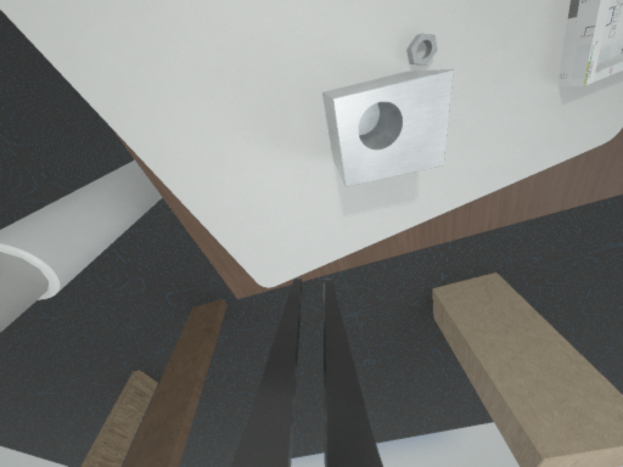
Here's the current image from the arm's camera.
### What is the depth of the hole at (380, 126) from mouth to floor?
0.053 m.

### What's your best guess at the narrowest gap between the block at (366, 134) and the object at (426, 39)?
0.005 m.

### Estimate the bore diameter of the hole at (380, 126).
0.031 m.

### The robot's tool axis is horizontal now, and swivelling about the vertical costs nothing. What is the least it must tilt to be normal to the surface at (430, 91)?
90°.

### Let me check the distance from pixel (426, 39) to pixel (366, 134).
0.080 m.

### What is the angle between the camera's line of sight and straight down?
34°.

